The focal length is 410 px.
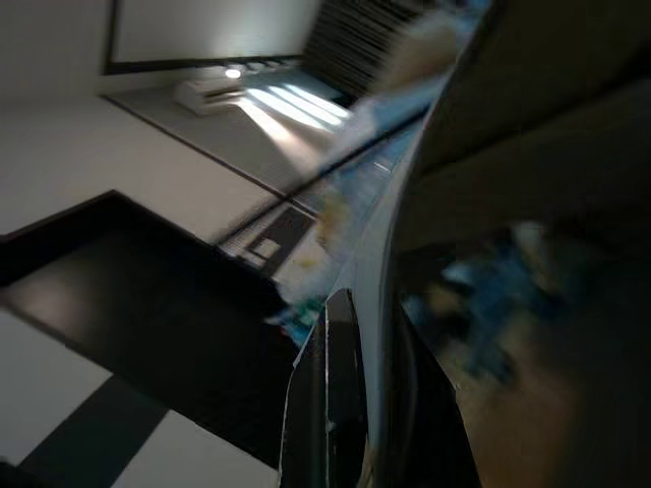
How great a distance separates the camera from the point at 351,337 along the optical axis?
0.081m

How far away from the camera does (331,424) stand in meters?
0.066

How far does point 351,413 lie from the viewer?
68 millimetres

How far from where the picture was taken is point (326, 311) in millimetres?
88

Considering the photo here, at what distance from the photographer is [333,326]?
83 mm

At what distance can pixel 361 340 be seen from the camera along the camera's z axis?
0.080m

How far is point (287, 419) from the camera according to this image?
7.1 centimetres
